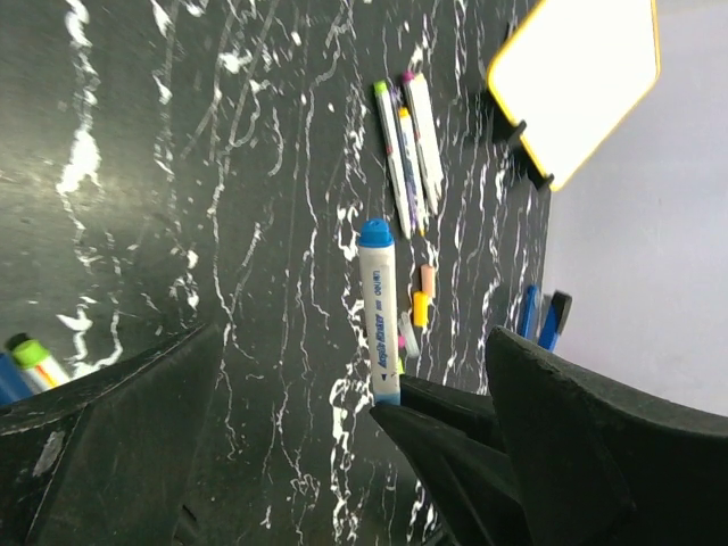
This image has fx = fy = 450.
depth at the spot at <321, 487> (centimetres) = 33.9
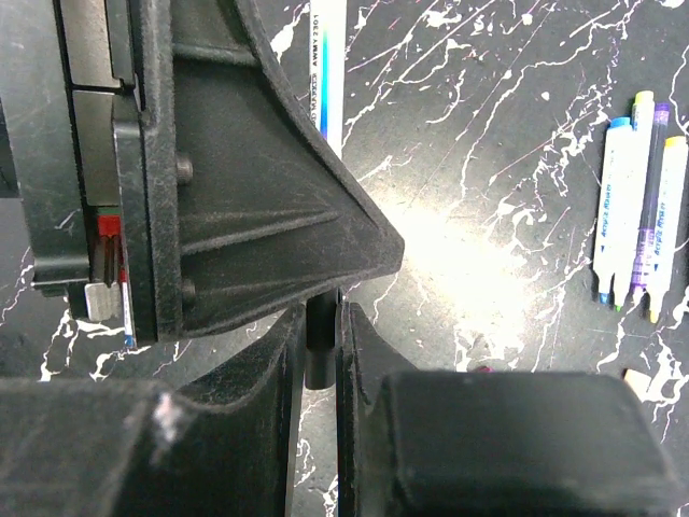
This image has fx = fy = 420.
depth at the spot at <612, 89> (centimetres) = 25.9
